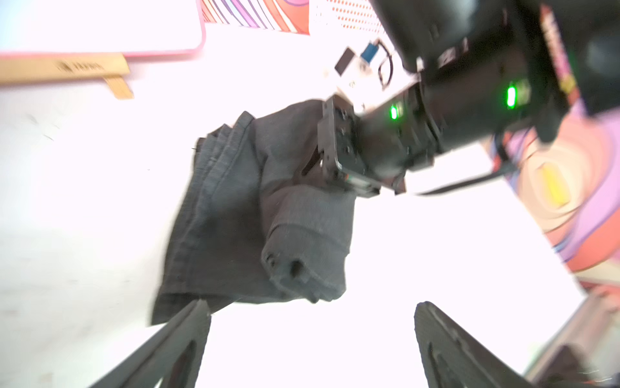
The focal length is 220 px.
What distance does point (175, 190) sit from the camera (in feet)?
0.88

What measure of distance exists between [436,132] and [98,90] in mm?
408

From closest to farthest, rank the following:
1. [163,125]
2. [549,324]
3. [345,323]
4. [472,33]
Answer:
[472,33]
[345,323]
[163,125]
[549,324]

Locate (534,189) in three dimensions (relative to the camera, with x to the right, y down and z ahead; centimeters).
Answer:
(54.4, -0.3, 52.4)

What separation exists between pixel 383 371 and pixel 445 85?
0.953 ft

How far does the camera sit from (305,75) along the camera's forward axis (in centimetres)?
44.6

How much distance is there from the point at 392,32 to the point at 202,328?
0.17 m

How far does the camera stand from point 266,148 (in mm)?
256

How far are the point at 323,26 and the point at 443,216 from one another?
474 millimetres

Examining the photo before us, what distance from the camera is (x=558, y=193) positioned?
492 mm

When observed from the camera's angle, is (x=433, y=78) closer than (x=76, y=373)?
Yes

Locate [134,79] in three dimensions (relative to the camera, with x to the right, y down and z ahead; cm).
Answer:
(-25.7, -15.3, 31.6)

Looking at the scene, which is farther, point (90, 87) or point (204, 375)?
point (90, 87)

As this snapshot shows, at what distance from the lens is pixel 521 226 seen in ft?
1.53

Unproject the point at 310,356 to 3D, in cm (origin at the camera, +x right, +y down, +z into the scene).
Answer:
(0.0, 17.2, 24.0)

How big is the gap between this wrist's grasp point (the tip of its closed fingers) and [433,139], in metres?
0.13

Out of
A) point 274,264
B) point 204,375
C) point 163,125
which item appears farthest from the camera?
point 163,125

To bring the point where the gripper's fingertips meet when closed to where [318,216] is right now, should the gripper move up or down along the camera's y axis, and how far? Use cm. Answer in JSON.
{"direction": "up", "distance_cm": 3.1}

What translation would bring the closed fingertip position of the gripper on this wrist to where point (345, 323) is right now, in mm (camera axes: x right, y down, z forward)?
(44, 102, 172)

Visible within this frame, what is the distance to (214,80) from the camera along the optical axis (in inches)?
14.33

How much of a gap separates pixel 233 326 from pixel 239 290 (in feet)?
0.15

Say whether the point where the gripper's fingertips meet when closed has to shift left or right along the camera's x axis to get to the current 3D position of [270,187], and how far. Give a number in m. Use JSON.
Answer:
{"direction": "left", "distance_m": 0.044}

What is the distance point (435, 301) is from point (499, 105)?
0.29 meters

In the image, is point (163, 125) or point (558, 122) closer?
point (558, 122)

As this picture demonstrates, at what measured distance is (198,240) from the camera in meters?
0.23

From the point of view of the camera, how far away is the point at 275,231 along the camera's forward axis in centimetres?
17.0

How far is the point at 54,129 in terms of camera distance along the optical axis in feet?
0.83
